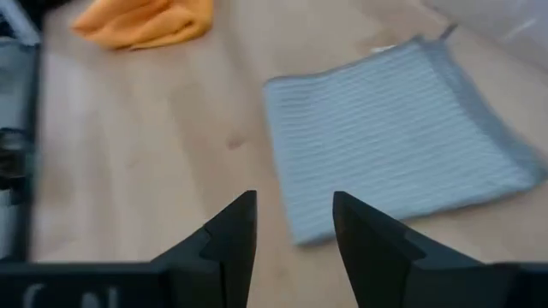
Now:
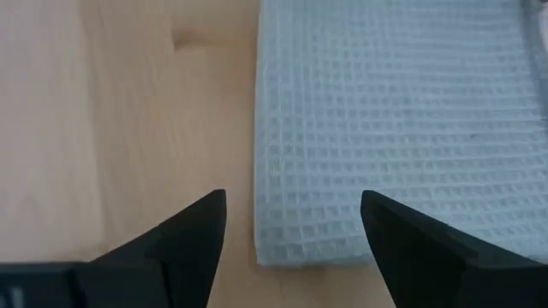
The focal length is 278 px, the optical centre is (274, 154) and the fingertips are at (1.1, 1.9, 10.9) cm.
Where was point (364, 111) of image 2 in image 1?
[337, 147]
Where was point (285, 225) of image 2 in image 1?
[304, 220]
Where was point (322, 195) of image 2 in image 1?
[318, 200]
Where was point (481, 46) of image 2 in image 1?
[406, 82]
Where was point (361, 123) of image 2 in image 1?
[336, 154]
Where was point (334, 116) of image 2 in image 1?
[318, 156]
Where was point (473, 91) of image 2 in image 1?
[407, 111]
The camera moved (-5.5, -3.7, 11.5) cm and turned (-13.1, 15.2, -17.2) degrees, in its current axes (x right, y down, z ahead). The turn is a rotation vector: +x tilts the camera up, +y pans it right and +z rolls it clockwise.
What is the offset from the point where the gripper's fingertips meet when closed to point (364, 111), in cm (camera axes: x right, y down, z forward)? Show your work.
Match in image 1: (337, 147)
Lens distortion: small
Without the rotation = (337, 147) rotated by (13.1, -15.2, 17.2) degrees = (272, 92)
Parallax in x = 272 - 364 = -92 px
Pixels from centre = 272 - 274 = -2 px
Depth = (focal length * move right - pixels from centre * move ahead) / parallax = (278 * (-5.5) - (-2) * 11.5) / (-92) = (-1529 - (-23)) / (-92) = -1506 / (-92) = 16.4 cm
Right of the camera = (x - centre x) * depth / focal length = (364 - 274) * 16.4 / 278 = 5.3 cm
Down from the camera = (y - centre y) * depth / focal length = (111 - 154) * 16.4 / 278 = -2.5 cm
From the fingertips = (right, down, depth) - fingertips = (5.3, -2.5, 16.4) - (1.1, 1.9, 10.9) = (4.2, -4.4, 5.5) cm
If I closed now, would that point be between the fingertips? no
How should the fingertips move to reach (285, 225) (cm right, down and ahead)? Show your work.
Match in image 1: (304, 220)
Lens distortion: small
Without the rotation = (304, 220) rotated by (13.1, -15.2, 17.2) degrees = (220, 151)
Parallax in y = 151 - 225 = -74 px
Pixels from centre = 151 - 154 = -3 px
Depth = (focal length * move down - pixels from centre * move ahead) / parallax = (278 * (-3.7) - (-3) * 11.5) / (-74) = (-1028.6 - (-34.5)) / (-74) = -994.1 / (-74) = 13.4 cm
Right of the camera = (x - centre x) * depth / focal length = (285 - 274) * 13.4 / 278 = 0.5 cm
Down from the camera = (y - centre y) * depth / focal length = (225 - 154) * 13.4 / 278 = 3.4 cm
From the fingertips = (right, down, depth) - fingertips = (0.5, 3.4, 13.4) - (1.1, 1.9, 10.9) = (-0.6, 1.5, 2.5) cm
If I closed now, would that point be between the fingertips? no
